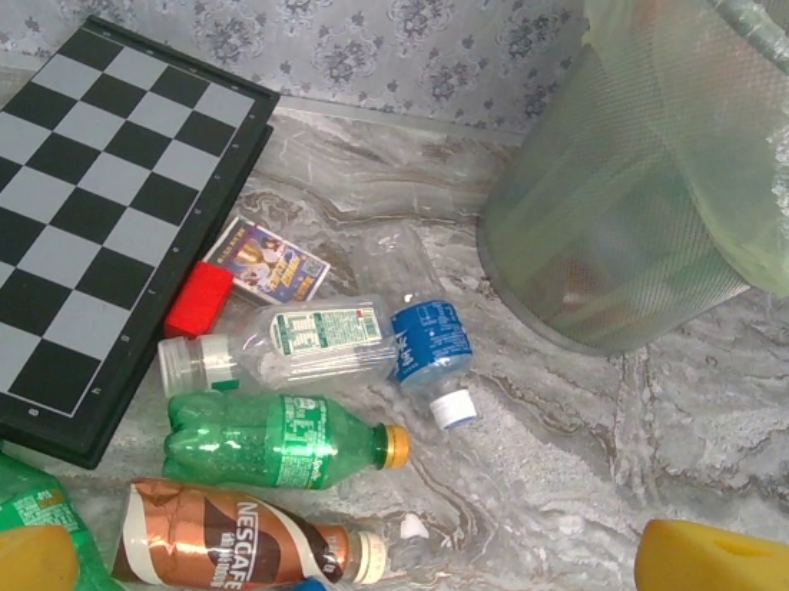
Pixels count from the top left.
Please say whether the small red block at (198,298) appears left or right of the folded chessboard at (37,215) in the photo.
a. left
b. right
b
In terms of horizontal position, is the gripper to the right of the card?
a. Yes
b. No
a
